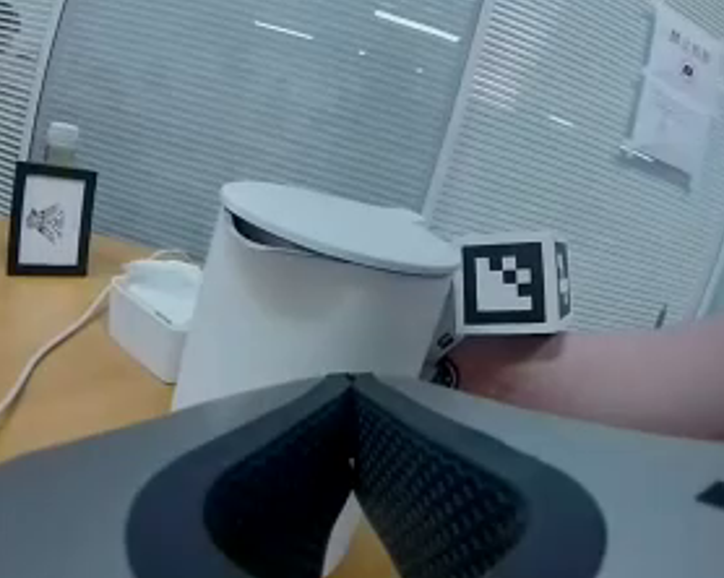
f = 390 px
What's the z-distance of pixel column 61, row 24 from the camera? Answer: 70.8 cm
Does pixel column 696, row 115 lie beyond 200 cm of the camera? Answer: no
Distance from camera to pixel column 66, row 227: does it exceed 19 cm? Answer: yes
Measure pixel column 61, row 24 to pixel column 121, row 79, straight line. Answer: 25.3 cm
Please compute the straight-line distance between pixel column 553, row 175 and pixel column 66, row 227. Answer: 107.8 cm
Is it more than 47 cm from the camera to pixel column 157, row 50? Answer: yes
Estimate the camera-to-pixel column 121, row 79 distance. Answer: 78.6 cm
